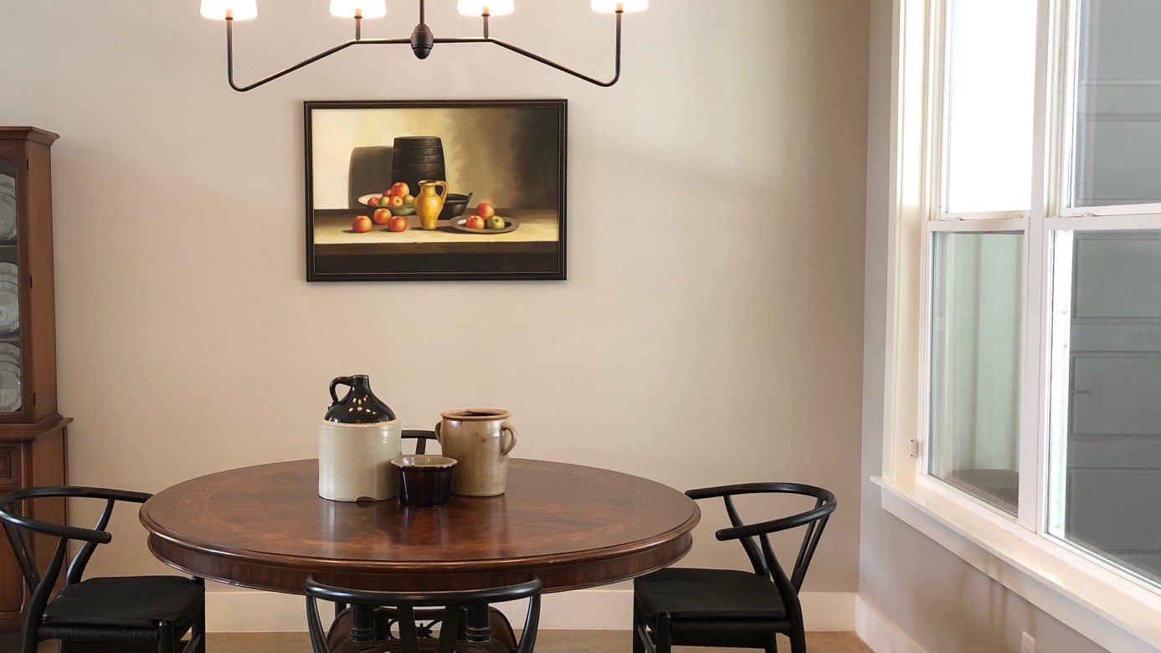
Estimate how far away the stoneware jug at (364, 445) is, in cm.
287.7
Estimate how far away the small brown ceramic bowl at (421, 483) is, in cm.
280.5
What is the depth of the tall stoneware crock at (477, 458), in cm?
294.5
